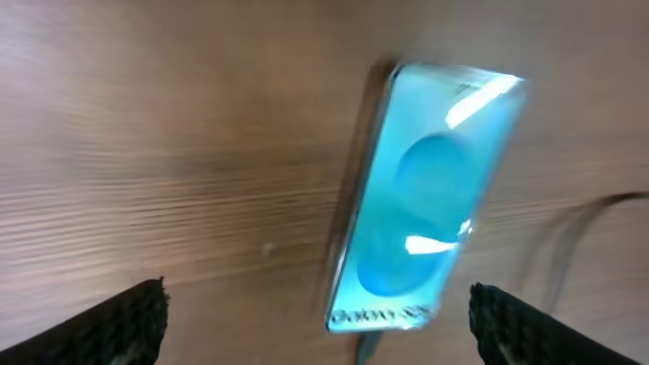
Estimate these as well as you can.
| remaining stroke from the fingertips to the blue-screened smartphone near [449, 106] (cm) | 7 |
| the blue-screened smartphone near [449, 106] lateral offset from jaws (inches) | right by 2 |
